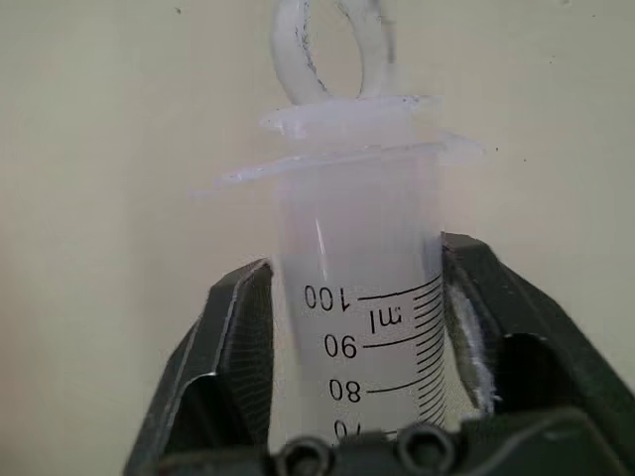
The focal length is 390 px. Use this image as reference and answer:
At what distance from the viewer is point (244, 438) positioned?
67mm

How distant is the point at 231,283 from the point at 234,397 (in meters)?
0.028

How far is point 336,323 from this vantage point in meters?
0.086

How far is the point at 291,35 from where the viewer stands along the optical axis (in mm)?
86

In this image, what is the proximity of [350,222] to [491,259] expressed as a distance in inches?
1.12

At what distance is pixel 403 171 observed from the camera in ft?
0.264

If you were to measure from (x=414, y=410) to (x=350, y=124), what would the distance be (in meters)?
0.064

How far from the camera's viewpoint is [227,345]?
67 millimetres

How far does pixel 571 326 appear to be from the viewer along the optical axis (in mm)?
64

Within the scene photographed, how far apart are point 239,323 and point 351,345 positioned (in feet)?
0.086

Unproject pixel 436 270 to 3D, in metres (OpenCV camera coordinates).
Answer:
(0.027, 0.007, 0.086)

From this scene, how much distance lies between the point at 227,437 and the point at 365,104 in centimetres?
6.8

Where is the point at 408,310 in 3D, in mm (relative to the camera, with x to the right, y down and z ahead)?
(21, 16, 84)

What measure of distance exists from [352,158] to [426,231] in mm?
22

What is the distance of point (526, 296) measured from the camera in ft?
0.222

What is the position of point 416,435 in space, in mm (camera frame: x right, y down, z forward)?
(17, 32, 62)

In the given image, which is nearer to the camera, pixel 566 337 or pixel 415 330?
pixel 566 337

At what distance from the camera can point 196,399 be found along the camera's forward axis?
6.3 centimetres

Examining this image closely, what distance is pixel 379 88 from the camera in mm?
93

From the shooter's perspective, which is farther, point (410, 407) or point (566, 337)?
point (410, 407)
